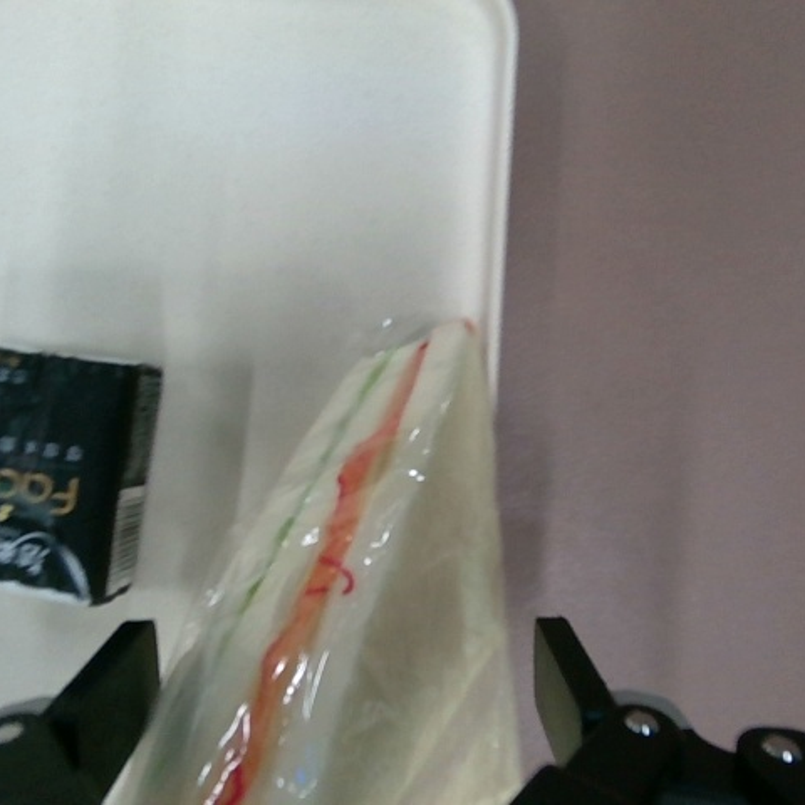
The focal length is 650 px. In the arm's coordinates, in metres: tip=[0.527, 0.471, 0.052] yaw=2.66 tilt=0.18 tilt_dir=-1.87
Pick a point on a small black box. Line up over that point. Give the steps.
Small black box: at (46, 478)
Where the gripper would land: (352, 625)
Error right in the image ≈ -0.094 m
Error up in the image ≈ 0.035 m
Image right, in the arm's axes = (cos(yaw), sin(yaw)) = (cos(2.66), sin(2.66)) = (-0.886, 0.463)
Image up, in the arm's axes = (-sin(yaw), cos(yaw)) = (-0.463, -0.886)
Move = error right × image right + error up × image up = -0.094 × (-0.886, 0.463) + 0.035 × (-0.463, -0.886) = (0.067, -0.075) m
Goal = tip + move = (0.527, 0.471) + (0.067, -0.075) = (0.594, 0.396) m
Length of the move = √(0.067² + (-0.075)²) = 0.101 m
Lined up to begin with (within 0.02 m)? 0.101 ≥ 0.02, so no
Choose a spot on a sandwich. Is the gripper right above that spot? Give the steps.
Sandwich: at (353, 587)
Where the gripper would land: (352, 625)
Error right in the image ≈ 0.002 m
Error up in the image ≈ 0.012 m
Image right, in the arm's axes = (cos(yaw), sin(yaw)) = (cos(2.66), sin(2.66)) = (-0.886, 0.463)
Image up, in the arm's axes = (-sin(yaw), cos(yaw)) = (-0.463, -0.886)
Move = error right × image right + error up × image up = 0.002 × (-0.886, 0.463) + 0.012 × (-0.463, -0.886) = (-0.007, -0.010) m
Goal = tip + move = (0.527, 0.471) + (-0.007, -0.010) = (0.520, 0.461) m
Length of the move = √((-0.007)² + (-0.010)²) = 0.012 m
Lined up (within 0.02 m)? 0.012 < 0.02, so yes
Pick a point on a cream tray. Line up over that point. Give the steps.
Cream tray: at (185, 202)
Where the gripper would land: (352, 625)
Error right in the image ≈ -0.062 m
Error up in the image ≈ 0.127 m
Image right, in the arm's axes = (cos(yaw), sin(yaw)) = (cos(2.66), sin(2.66)) = (-0.886, 0.463)
Image up, in the arm's axes = (-sin(yaw), cos(yaw)) = (-0.463, -0.886)
Move = error right × image right + error up × image up = -0.062 × (-0.886, 0.463) + 0.127 × (-0.463, -0.886) = (-0.004, -0.141) m
Goal = tip + move = (0.527, 0.471) + (-0.004, -0.141) = (0.523, 0.330) m
Length of the move = √((-0.004)² + (-0.141)²) = 0.141 m
Lined up to begin with (within 0.02 m)? 0.141 ≥ 0.02, so no
